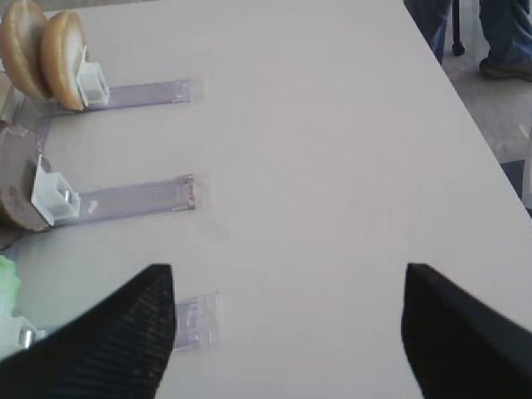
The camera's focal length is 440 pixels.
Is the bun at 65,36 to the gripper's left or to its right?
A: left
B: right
A
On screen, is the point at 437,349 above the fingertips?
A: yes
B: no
B
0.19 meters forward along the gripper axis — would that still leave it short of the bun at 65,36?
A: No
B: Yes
B
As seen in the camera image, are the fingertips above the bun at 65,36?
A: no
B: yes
A
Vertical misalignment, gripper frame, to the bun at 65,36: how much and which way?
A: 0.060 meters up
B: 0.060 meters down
A
